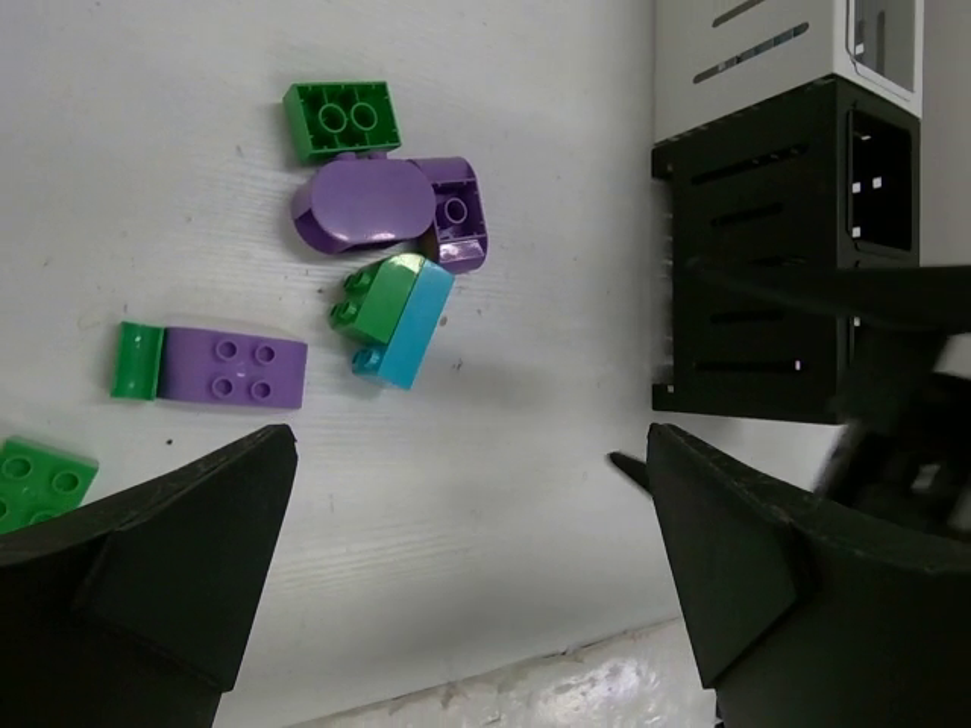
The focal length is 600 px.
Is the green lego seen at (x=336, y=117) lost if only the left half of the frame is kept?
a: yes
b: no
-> b
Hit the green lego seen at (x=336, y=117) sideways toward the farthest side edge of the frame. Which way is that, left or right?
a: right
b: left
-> a
